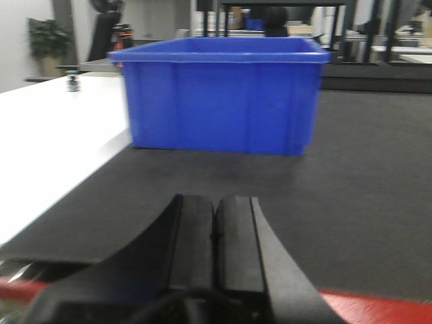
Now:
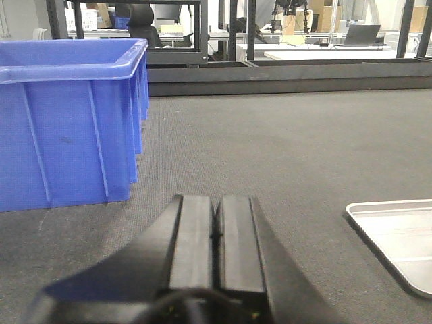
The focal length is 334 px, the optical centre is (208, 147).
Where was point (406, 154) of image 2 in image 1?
out of view
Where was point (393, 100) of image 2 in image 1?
out of view
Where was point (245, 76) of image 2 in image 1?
[391, 74]
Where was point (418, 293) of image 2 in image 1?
out of view
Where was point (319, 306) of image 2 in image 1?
on the gripper
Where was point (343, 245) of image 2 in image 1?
out of view
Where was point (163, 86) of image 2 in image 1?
hidden
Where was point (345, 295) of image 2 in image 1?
out of view
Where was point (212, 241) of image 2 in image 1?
on the gripper
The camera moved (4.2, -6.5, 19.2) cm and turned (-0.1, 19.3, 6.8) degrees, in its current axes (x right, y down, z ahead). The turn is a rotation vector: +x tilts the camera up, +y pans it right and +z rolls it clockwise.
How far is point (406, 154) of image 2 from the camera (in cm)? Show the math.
In image 1: out of view, so can't triangulate
Depth by eye ≈ 57.8 cm
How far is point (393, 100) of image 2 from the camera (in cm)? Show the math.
In image 1: out of view, so can't triangulate
Depth by eye ≈ 94.3 cm
